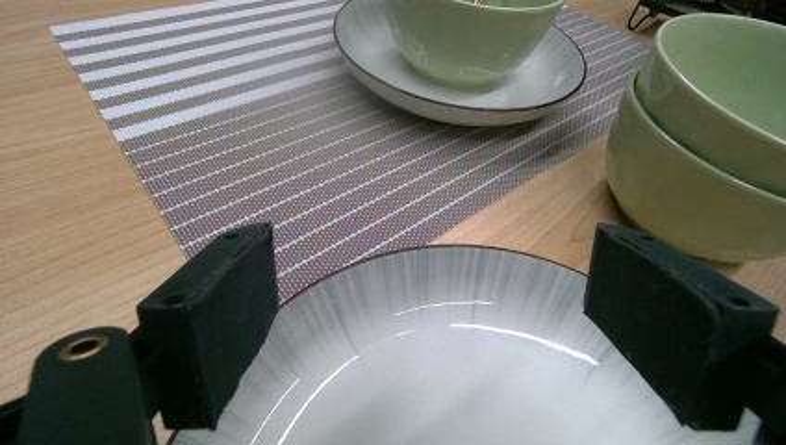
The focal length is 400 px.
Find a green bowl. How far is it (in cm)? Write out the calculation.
Location: (466, 41)
Endpoints: (395, 43), (538, 43)
Apparent span = 538 - 395 = 143 px
True span ~ 9.1 cm
Distance = focal length * true span / apparent span = 400 * 9.1 / 143 = 25.5 cm
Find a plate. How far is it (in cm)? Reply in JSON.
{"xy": [438, 347], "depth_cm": 15.8}
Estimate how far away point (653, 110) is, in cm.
18.2
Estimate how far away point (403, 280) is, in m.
0.151
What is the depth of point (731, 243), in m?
0.183
